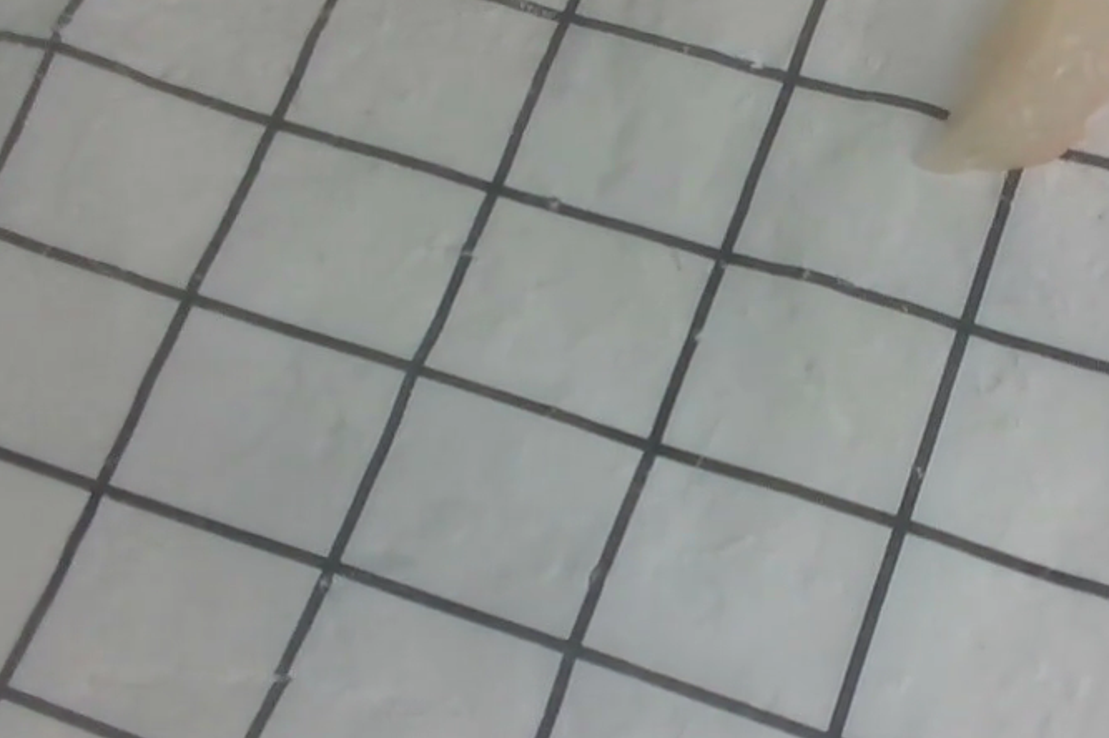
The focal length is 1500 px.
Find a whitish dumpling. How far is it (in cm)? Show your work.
Position in the image: (1031, 90)
Edges: (971, 54), (1092, 115)
Span in the image = √((1092 − 971)² + (115 − 54)²) = 136 px
Actual span ≈ 2.6 cm
Distance from the camera = focal length × actual span ÷ span in the image = 1500 × 2.6 ÷ 136 = 28.7 cm
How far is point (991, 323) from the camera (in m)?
0.278
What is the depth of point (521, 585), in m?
0.273
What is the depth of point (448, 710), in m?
0.268
